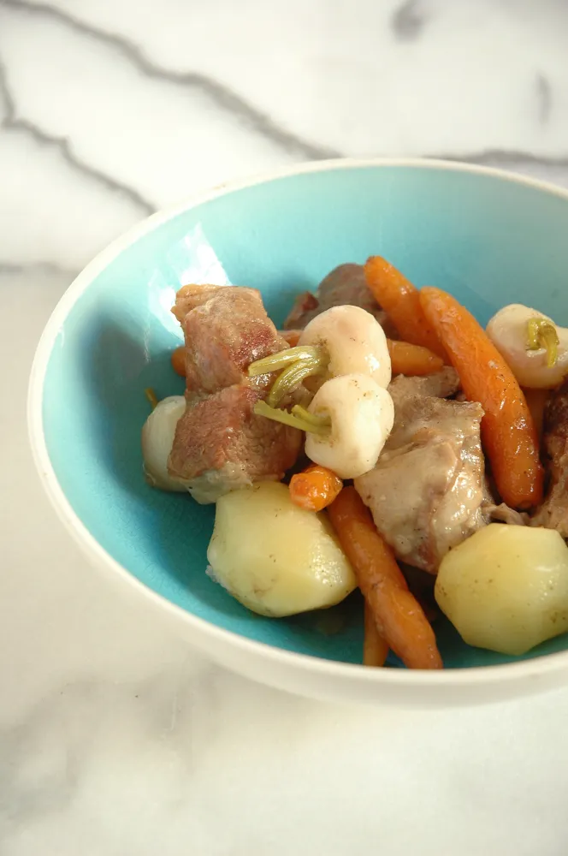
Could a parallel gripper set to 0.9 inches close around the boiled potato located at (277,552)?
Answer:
Nope
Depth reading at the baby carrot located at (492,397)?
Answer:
16.2 inches
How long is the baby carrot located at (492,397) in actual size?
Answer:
3.1 inches
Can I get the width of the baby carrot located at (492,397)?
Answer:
0.7 inches
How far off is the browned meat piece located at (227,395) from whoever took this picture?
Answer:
15.7 inches
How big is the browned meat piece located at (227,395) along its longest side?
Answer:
2.6 inches
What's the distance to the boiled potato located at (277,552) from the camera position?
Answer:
14.8 inches
